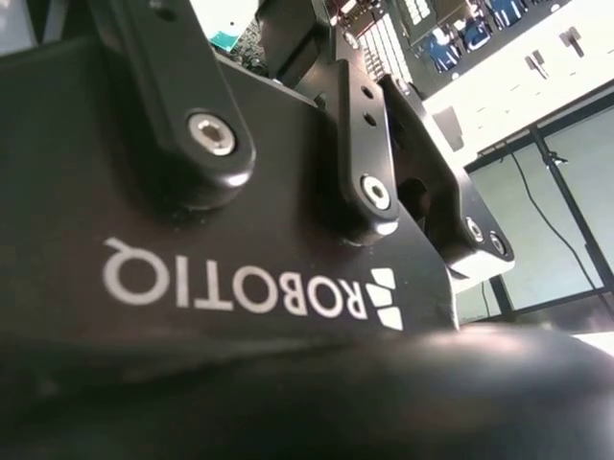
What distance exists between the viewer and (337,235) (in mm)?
85

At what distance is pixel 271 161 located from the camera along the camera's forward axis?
8.3 centimetres

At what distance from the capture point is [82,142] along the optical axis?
0.199 ft

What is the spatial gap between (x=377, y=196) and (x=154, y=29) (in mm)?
57

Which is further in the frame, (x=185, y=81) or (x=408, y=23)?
(x=408, y=23)

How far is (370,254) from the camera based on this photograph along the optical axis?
88mm

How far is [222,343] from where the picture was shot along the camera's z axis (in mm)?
59

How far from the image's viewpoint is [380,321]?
80 millimetres

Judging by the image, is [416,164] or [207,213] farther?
[416,164]

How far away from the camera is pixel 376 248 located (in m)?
0.090

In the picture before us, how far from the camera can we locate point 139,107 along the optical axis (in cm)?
6.4

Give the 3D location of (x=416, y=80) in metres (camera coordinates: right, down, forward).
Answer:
(0.098, -0.130, 0.331)

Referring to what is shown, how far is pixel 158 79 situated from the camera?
6.6 cm

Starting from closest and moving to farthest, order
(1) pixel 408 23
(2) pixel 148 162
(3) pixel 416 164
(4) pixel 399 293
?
(2) pixel 148 162 < (4) pixel 399 293 < (3) pixel 416 164 < (1) pixel 408 23

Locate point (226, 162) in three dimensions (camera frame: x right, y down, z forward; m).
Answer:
(-0.013, -0.011, 0.064)

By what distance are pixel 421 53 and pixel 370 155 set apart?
270 millimetres

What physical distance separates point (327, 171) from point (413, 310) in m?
0.038

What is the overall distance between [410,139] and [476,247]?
0.146 ft

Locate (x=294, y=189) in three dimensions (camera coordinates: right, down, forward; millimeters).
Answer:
(-2, -9, 83)

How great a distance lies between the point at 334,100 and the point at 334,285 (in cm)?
5.6

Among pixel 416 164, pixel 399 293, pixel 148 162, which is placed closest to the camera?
pixel 148 162

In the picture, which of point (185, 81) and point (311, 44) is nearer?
point (185, 81)

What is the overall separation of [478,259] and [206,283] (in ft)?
0.275
